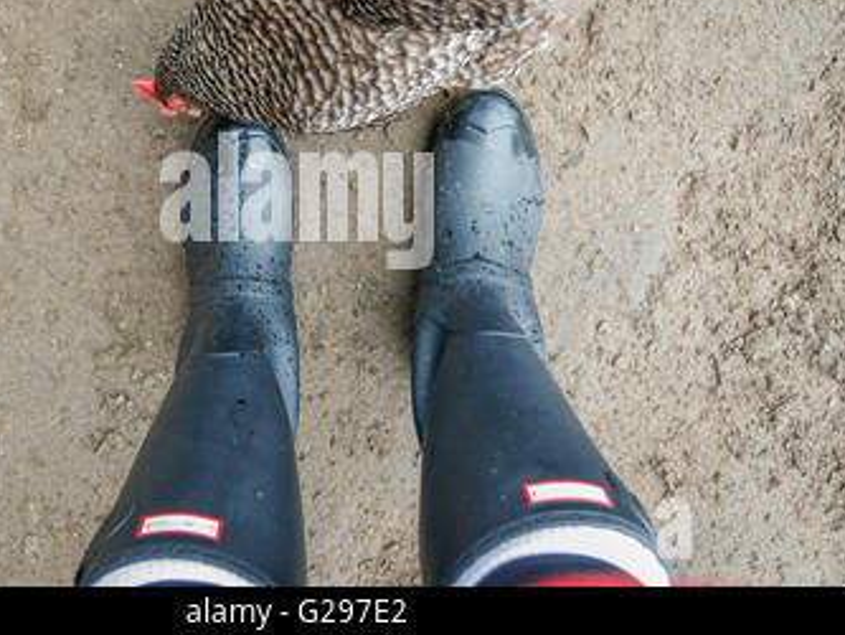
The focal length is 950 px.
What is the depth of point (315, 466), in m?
0.888
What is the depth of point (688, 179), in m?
0.893
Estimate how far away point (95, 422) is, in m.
0.889
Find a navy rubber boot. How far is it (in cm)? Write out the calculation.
Pixel: (506, 387)
Endpoints: (460, 102), (536, 580)
Apparent size = √((536 − 460)² + (580 − 102)²) = 484 px
True size ≈ 34.0 cm
Distance from the camera = focal length × true size ÷ apparent size = 950 × 34.0 ÷ 484 = 66.7 cm
